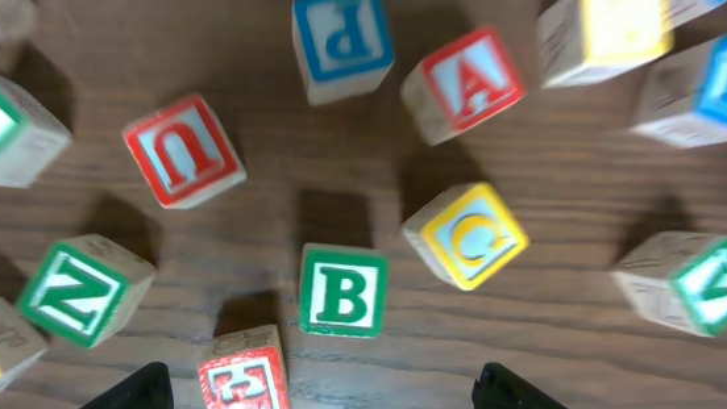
**Question:** Exercise: find the lateral displacement from the fingertips to the red-lettered cube @ <242, 367>. (in cm) A rough figure will do.
**Answer:** 3cm left

**Question:** side-to-side offset of the small green-lettered wooden cube @ <345, 270> from fingertips
(in cm) A rough figure will do.
**Answer:** 1cm right

**Question:** How far does the TCP still need to travel forward to reach the level of the red-lettered cube @ <242, 367>? (in cm) A rough figure will do.
**Answer:** 5cm

**Question:** So how far away from us is the small green-lettered wooden cube @ <345, 270> in this picture? (in cm) A rough figure will do.
**Answer:** 15cm

